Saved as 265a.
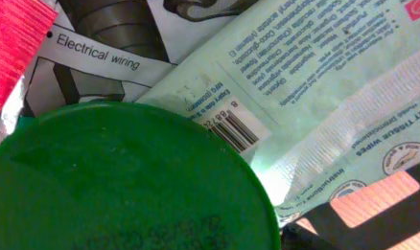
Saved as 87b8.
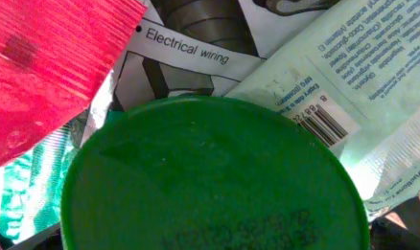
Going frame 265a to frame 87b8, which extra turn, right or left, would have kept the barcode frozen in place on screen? right
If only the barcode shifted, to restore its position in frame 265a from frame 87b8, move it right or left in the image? left
